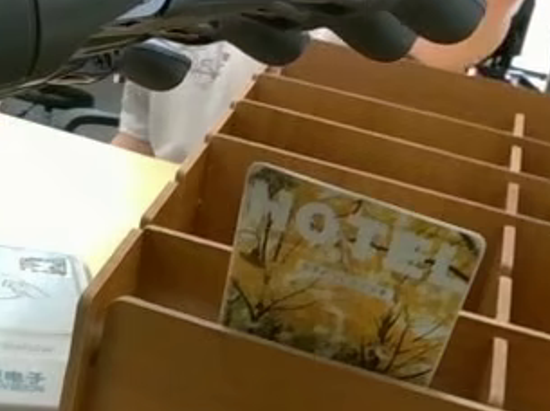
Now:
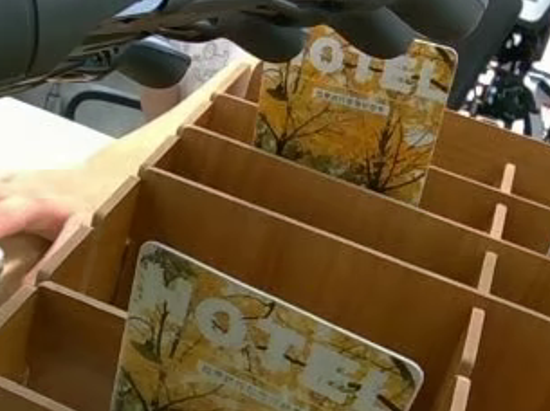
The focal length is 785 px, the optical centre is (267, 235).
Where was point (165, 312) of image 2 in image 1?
[269, 222]
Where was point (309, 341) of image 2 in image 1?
[391, 228]
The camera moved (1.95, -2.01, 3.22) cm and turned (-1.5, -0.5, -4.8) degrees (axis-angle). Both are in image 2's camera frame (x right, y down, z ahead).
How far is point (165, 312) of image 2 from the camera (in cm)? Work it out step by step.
In image 1: (269, 222)
Lens distortion: small
Corrected for the turn = (269, 222) rotated by (1.5, 0.5, 4.8) degrees = (278, 202)
Parallax in x = 278 − 165 = 113 px
Pixels from centre = 278 − 267 = 11 px
Depth = (focal length × move right − pixels from centre × move ahead) / parallax = (785 × 1.95 − 11 × 3.22) / 113 = (1530.75 − 35.42) / 113 = 1495.33 / 113 = 13.2 cm
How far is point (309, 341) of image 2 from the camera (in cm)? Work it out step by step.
In image 1: (391, 228)
Lens distortion: small
Corrected for the turn = (391, 228) rotated by (1.5, 0.5, 4.8) degrees = (399, 218)
Parallax in y = 218 − 341 = -123 px
Pixels from centre = 218 − 235 = -17 px
Depth = (focal length × move down − pixels from centre × move ahead) / parallax = (785 × (-2.01) − (-17) × 3.22) / (-123) = (-1577.85 − (-54.74)) / (-123) = -1523.11 / (-123) = 12.4 cm
